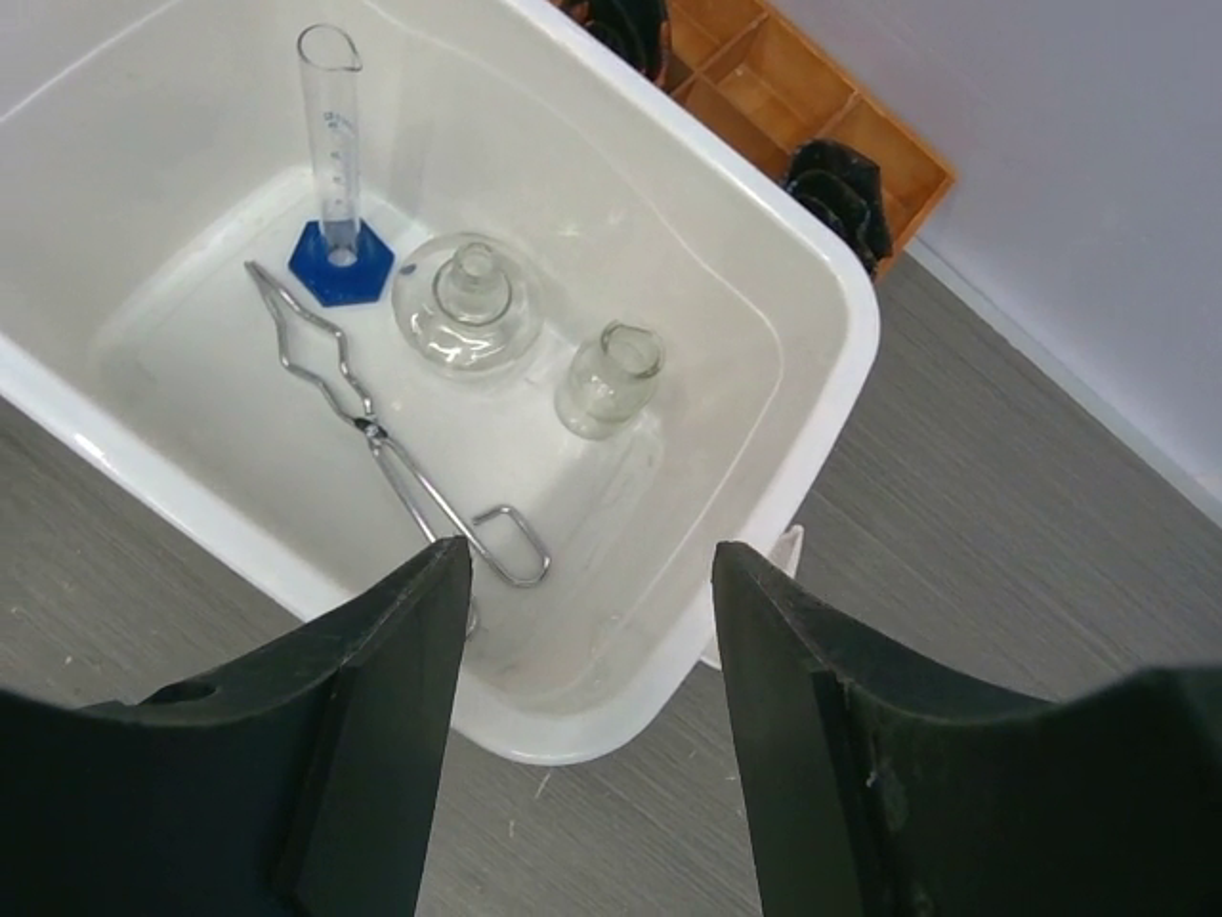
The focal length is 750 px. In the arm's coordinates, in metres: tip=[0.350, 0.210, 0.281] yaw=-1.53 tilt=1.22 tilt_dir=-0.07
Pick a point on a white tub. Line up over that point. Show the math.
White tub: pixel (155, 134)
Spot straight below the gripper: (463, 659)
Offset right in the picture: about -0.162 m
Offset up in the picture: about 0.224 m
Picture right, in the arm's axes = (cos(yaw), sin(yaw)) = (cos(-1.53), sin(-1.53)) = (0.041, -0.999)
Picture up, in the arm's axes = (-sin(yaw), cos(yaw)) = (0.999, 0.041)
Move = offset right * picture right + offset up * picture up = -0.162 * (0.041, -0.999) + 0.224 * (0.999, 0.041) = (0.217, 0.171) m
Goal = tip + move = (0.350, 0.210) + (0.217, 0.171) = (0.567, 0.381) m
Length of the move = sqrt(0.217^2 + 0.171^2) = 0.276 m
Lined up to begin with (within 0.02 m)? 0.276 >= 0.02, so no
